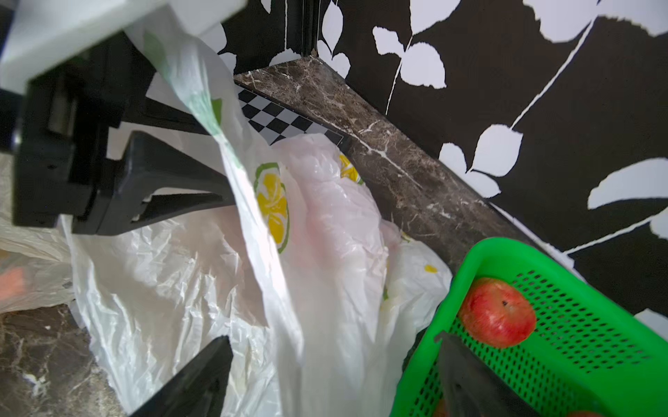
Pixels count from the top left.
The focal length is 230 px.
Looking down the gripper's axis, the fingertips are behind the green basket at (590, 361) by 4.7 in.
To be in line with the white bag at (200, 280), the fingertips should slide 4.1 in left.
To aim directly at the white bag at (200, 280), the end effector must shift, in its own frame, down.
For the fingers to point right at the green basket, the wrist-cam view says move down.
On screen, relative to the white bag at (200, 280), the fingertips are lower.
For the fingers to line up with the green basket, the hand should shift 12.1 in right.
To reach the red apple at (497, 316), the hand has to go right.
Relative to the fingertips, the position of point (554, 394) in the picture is lower.
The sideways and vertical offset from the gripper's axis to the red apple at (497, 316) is 7.0 in right and 4.7 in down.
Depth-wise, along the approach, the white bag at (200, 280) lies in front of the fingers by 3.0 in.
